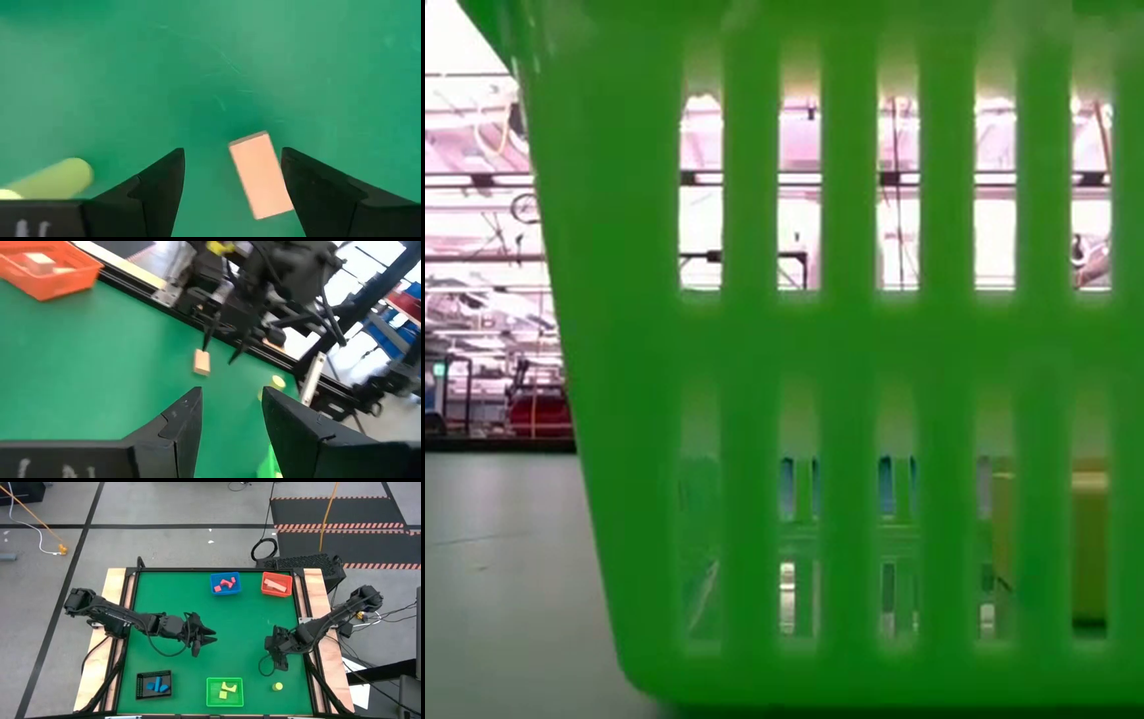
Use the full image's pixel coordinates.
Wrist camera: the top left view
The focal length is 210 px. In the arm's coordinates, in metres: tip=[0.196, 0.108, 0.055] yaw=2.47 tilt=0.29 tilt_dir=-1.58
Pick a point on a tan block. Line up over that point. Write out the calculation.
Tan block: at (260, 174)
Spot straight below the gripper: (238, 132)
Gap right in the picture ≈ 0.017 m
Gap up in the picture ≈ -0.029 m
Picture right, in the arm's axes = (cos(yaw), sin(yaw)) = (cos(2.47), sin(2.47)) = (-0.783, 0.622)
Picture up, in the arm's axes = (-sin(yaw), cos(yaw)) = (-0.622, -0.783)
Move = gap right × picture right + gap up × picture up = 0.017 × (-0.783, 0.622) + (-0.029) × (-0.622, -0.783) = (0.005, 0.033) m
New position = tip + move = (0.196, 0.108) + (0.005, 0.033) = (0.201, 0.141) m
Length of the move = √(0.005² + 0.033²) = 0.033 m
Lined up to begin with (within 0.02 m)? 0.033 ≥ 0.02, so no
